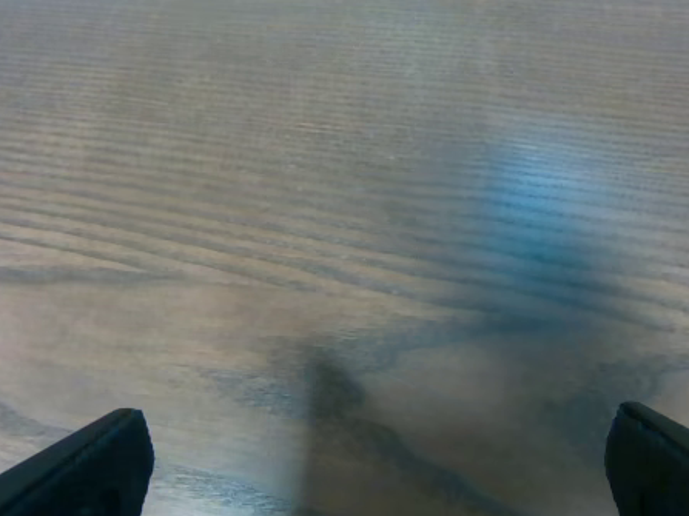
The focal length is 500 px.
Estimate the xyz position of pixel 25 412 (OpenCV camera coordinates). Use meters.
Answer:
(-0.119, 0.058, 0.192)

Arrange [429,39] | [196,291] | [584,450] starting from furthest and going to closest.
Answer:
1. [429,39]
2. [196,291]
3. [584,450]

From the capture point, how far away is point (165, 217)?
22.1 cm

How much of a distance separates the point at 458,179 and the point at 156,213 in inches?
5.19

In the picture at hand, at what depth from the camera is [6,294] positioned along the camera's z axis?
8.45 inches

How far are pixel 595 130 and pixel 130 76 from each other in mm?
229

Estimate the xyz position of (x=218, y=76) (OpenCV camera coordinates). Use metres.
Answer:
(-0.063, -0.092, 0.254)

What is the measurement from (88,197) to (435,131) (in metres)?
0.160

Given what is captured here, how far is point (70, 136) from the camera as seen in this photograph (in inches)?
9.81

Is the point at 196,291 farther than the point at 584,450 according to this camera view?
Yes

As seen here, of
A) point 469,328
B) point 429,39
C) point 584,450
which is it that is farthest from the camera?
point 429,39

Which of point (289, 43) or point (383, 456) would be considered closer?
point (383, 456)

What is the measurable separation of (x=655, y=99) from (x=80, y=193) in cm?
26.4

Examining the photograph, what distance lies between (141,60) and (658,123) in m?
0.254

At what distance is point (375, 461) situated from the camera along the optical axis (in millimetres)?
168

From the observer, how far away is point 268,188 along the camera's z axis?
8.70 inches

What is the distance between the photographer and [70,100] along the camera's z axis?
0.852ft

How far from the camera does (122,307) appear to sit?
8.08 inches

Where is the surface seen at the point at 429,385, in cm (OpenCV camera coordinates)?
(3.0, 4.5, 17.6)

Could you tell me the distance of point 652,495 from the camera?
0.071m

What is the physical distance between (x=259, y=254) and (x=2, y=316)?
0.109 m

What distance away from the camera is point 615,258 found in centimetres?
18.7

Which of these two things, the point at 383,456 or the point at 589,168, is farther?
the point at 589,168
